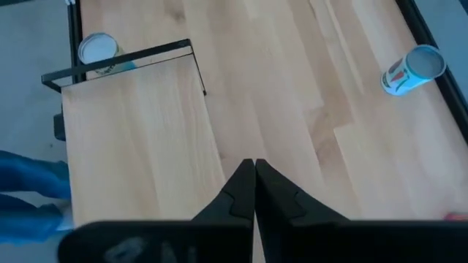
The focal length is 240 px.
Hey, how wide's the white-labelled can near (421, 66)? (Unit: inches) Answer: Roughly 2.3 inches.
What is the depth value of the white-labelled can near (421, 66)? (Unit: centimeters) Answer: The white-labelled can near (421, 66) sits about 41.3 centimeters away.
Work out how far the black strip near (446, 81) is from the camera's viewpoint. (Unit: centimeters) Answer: 47.5 centimeters from the camera.
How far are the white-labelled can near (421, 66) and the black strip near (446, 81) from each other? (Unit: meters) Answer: Somewhere around 0.119 meters.
